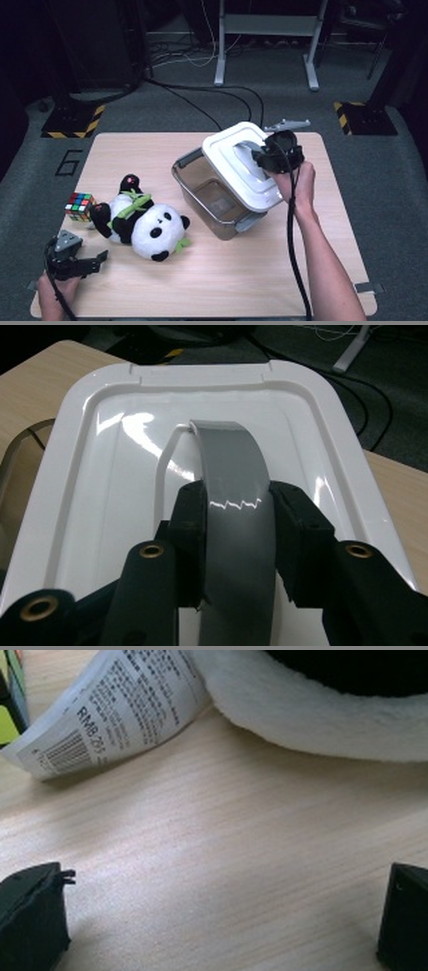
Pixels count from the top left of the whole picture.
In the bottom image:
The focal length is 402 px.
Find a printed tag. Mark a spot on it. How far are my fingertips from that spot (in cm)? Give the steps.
Where the fingertips would meet: at (222, 892), depth ≈ 11.4 cm
Printed tag: at (111, 704), depth ≈ 11.3 cm
Forward = object depth - fingertip depth = 11.3 - 11.4 = -0.1 cm
Right of the fingertips ≈ -3.1 cm
Down from the fingertips ≈ -5.3 cm
Total distance = √(forward² + right² + down²) = √((-0.1)² + (-3.1)² + (-5.3)²) = 6.1 cm
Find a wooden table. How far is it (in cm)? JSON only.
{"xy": [212, 874], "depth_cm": 11.5}
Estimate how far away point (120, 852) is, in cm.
11.8
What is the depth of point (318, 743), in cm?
10.5
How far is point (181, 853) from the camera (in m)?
0.118
